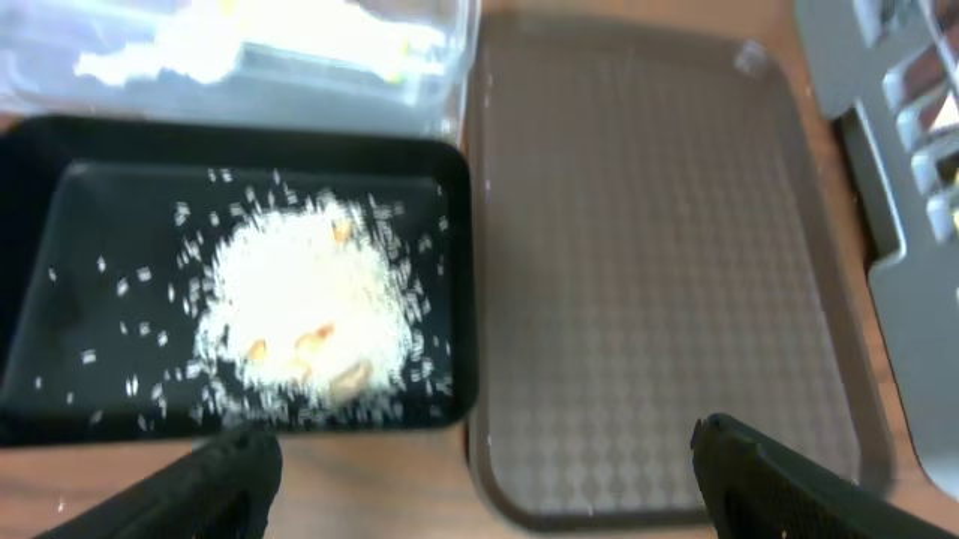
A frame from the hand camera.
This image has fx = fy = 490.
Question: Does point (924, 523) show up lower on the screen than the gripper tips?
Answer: Yes.

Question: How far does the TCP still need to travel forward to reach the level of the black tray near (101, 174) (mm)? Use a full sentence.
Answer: The forward distance from the fingertips along the approach axis to the black tray near (101, 174) is 236 mm.

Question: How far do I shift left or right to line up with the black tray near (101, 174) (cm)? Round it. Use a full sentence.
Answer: For the fingers to line up with the black tray near (101, 174), the hand should shift 25 cm left.

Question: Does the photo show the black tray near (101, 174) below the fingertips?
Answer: No.

